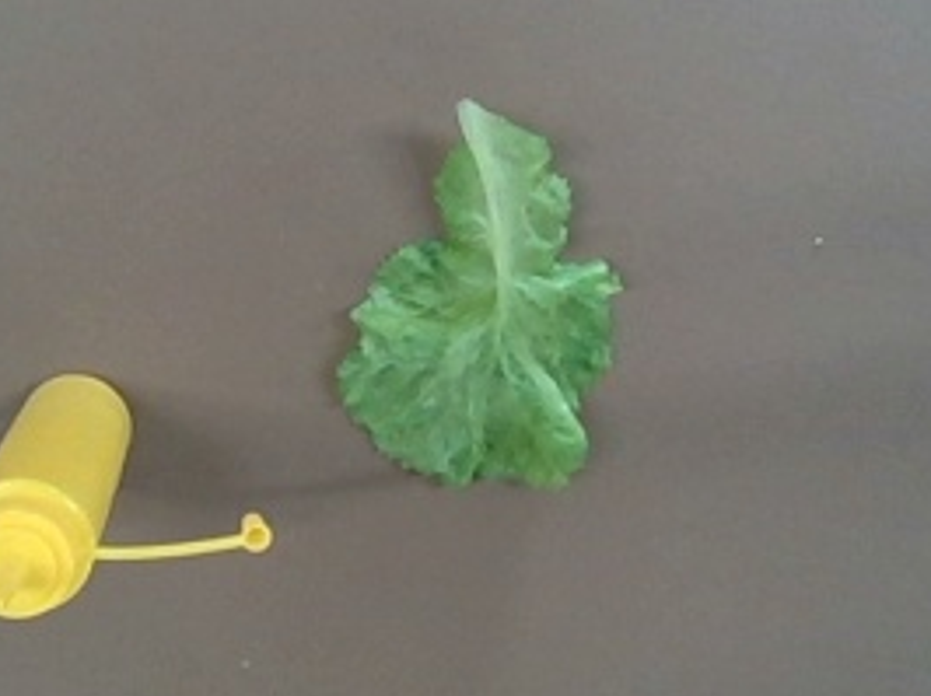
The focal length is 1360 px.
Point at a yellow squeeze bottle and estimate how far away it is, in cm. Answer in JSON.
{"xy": [33, 522], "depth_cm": 41.1}
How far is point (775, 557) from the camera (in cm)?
62.3
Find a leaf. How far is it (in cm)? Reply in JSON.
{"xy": [474, 365], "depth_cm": 57.4}
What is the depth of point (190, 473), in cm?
59.1
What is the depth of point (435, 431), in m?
0.585
